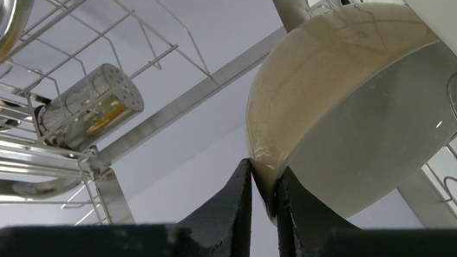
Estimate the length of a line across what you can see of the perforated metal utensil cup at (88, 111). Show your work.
True size ≈ 6.4 cm
Opposite edges: (72, 86), (104, 135)
Apparent size = √((104 - 72)² + (135 - 86)²) = 59 px
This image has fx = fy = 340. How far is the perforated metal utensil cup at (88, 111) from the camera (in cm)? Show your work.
Depth = focal length · true size / apparent size = 340 · 6.4 / 59 = 36.9 cm
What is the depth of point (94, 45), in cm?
38.7
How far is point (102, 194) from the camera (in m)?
0.392
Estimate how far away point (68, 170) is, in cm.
37.3
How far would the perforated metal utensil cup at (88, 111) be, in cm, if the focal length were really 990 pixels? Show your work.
Depth = focal length · true size / apparent size = 990 · 6.4 / 59 = 107.4 cm
